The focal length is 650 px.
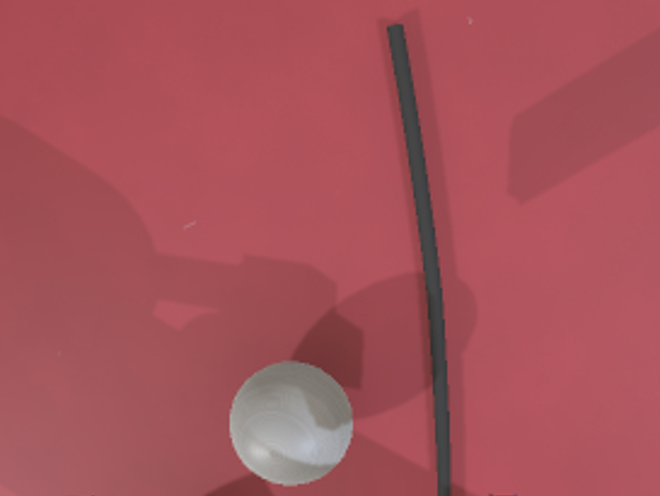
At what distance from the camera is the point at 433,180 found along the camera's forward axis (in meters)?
0.196

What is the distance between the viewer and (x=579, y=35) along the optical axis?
177mm

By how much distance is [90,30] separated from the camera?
20.8 cm

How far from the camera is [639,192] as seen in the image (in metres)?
0.183

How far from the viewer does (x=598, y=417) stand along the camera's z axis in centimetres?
20.1

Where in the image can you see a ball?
(291, 424)

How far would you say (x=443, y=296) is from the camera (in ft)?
0.668

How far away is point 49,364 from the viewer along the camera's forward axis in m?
0.244
